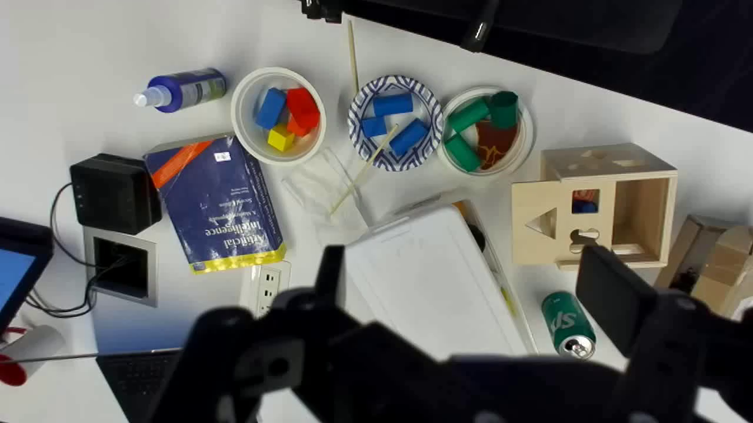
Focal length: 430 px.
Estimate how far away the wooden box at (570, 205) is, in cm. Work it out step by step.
Real size ≈ 21.2 cm
Opposite edges: (511, 204), (673, 207)
Size in the image = sqrt((673 - 511)^2 + (207 - 204)^2) = 162 px
Depth = focal length * real size / size in the image = 430 * 21.2 / 162 = 56.3 cm
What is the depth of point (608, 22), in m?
0.485
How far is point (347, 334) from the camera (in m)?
0.096
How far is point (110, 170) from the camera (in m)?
0.726
